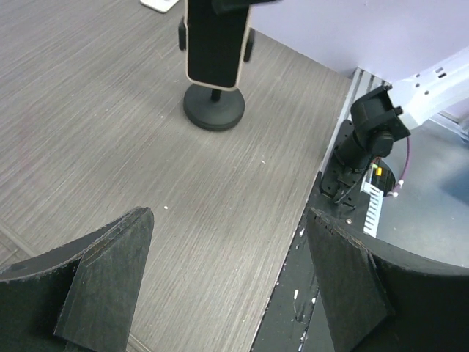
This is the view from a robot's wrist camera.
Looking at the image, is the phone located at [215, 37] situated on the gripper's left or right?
Left
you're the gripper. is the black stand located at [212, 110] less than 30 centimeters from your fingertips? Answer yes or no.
No
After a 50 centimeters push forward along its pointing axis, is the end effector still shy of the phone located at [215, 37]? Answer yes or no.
No
